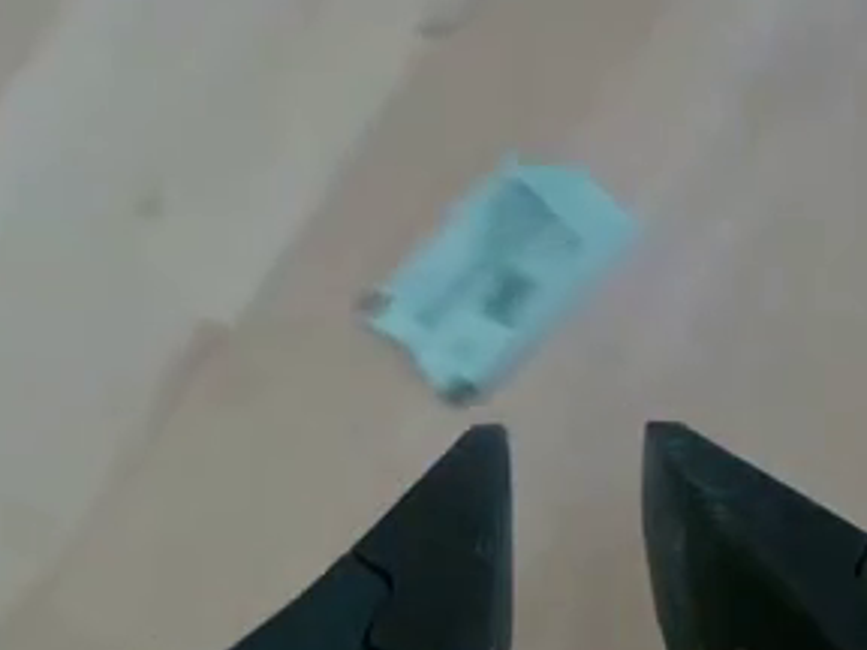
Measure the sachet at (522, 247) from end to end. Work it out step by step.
True size ≈ 5.9 cm
Endpoints: (414, 362), (588, 178)
Apparent size = √((588 − 414)² + (362 − 178)²) = 253 px
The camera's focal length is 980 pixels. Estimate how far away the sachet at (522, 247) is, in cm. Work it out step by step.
Depth = focal length × true size ÷ apparent size = 980 × 5.9 ÷ 253 = 22.9 cm
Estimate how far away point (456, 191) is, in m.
0.235
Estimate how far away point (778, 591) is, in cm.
6.9
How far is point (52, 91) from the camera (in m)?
0.256
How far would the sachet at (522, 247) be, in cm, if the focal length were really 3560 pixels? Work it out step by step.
Depth = focal length × true size ÷ apparent size = 3560 × 5.9 ÷ 253 = 83.0 cm
